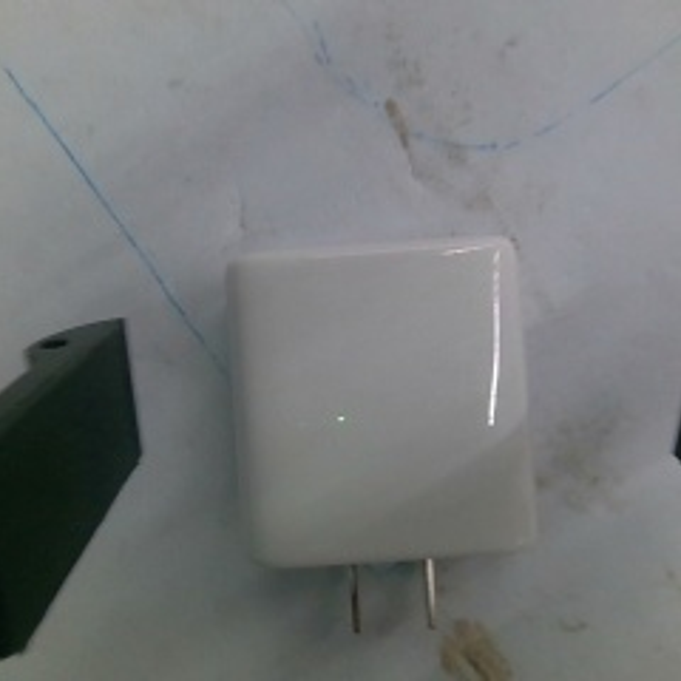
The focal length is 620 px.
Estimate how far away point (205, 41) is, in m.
0.123
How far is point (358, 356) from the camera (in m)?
0.094
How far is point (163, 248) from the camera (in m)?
0.122
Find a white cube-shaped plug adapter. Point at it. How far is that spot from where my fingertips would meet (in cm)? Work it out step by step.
Where the fingertips would meet: at (404, 381), depth ≈ 11.4 cm
White cube-shaped plug adapter: at (378, 327), depth ≈ 9.4 cm
Forward = object depth - fingertip depth = 9.4 - 11.4 = -2.0 cm
Right of the fingertips ≈ -0.6 cm
Down from the fingertips ≈ -0.9 cm
Straight-line distance = √(forward² + right² + down²) = √((-2.0)² + (-0.6)² + (-0.9)²) = 2.3 cm
